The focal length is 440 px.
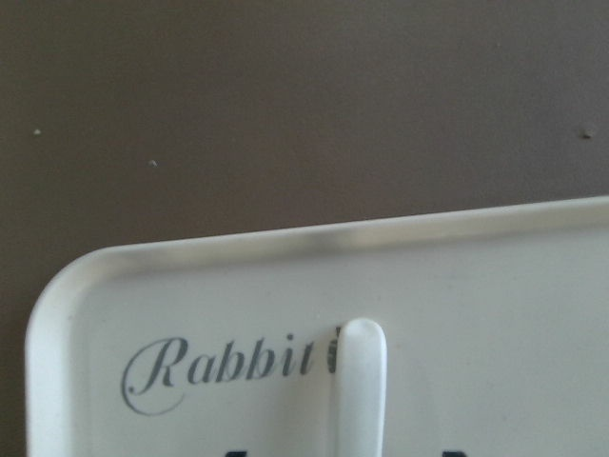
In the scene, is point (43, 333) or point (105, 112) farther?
point (105, 112)

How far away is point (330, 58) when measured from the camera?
0.18 m

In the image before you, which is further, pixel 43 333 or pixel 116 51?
pixel 116 51

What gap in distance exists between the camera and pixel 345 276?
16.6 cm

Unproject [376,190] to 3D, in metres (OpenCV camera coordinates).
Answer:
(0.028, -0.014, 0.172)

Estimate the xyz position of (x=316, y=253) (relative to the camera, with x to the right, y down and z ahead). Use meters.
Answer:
(0.004, 0.010, 0.165)

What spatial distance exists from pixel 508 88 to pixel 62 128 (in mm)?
183

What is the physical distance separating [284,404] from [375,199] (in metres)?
0.08

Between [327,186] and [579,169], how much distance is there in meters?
0.10

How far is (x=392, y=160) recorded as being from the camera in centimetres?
17.3

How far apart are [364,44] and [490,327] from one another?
121 mm

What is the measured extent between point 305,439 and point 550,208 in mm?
121

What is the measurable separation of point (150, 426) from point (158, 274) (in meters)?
0.06

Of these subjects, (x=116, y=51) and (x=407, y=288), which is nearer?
(x=407, y=288)

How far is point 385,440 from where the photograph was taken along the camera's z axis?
159 millimetres

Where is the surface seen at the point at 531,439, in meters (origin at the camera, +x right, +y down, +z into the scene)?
(0.080, 0.075, 0.156)

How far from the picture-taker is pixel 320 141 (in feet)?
0.58

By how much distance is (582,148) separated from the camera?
0.556ft

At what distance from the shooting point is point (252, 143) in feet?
0.58

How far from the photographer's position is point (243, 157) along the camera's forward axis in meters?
0.18

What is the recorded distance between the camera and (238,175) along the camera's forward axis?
0.579 feet
